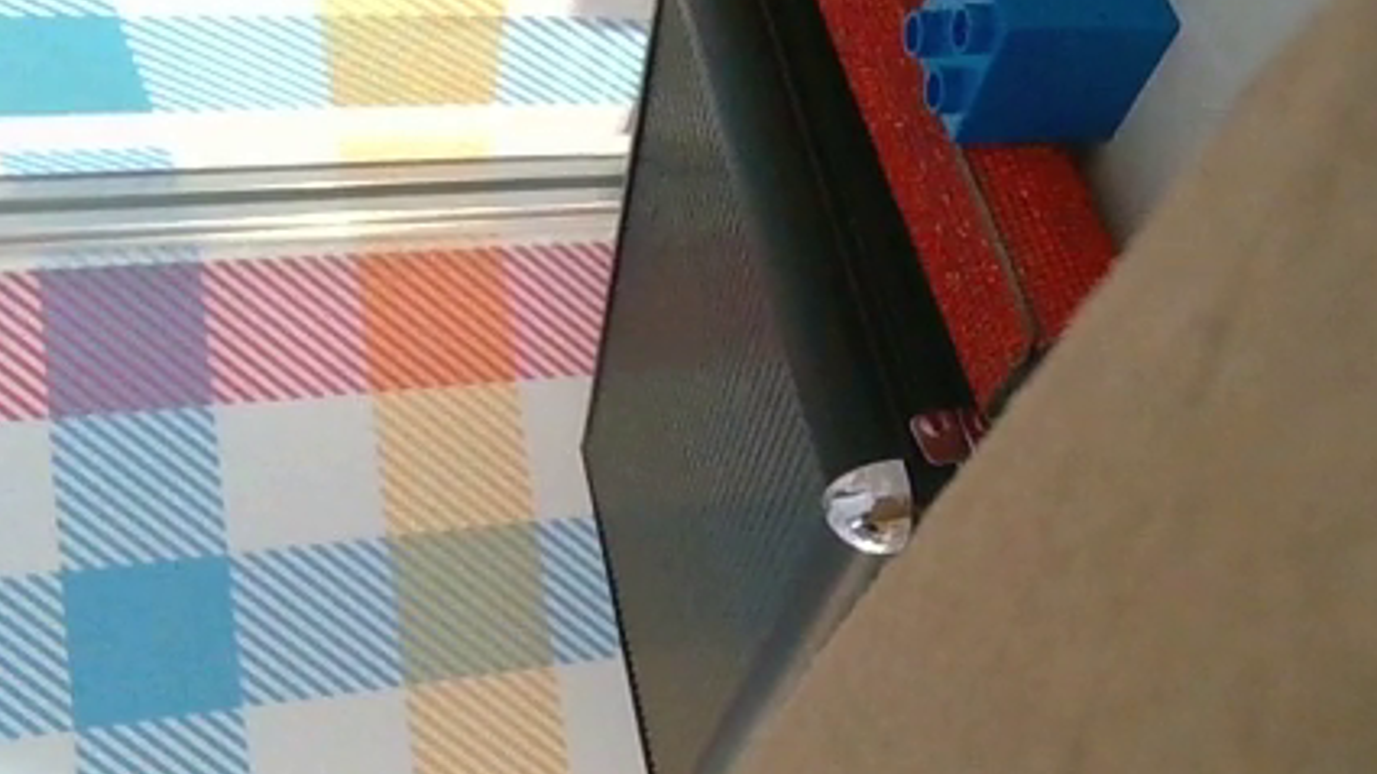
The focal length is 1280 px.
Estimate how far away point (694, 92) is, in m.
0.34
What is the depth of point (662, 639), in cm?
47.1
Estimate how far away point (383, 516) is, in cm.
74.0
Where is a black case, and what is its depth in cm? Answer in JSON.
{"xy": [772, 351], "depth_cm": 30.5}
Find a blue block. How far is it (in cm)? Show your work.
Position in the image: (1048, 24)
Endpoints: (905, 29), (1177, 29)
Apparent size = 1177 − 905 = 272 px
Real size ≈ 5.4 cm
Depth = focal length × real size / apparent size = 1280 × 5.4 / 272 = 25.4 cm
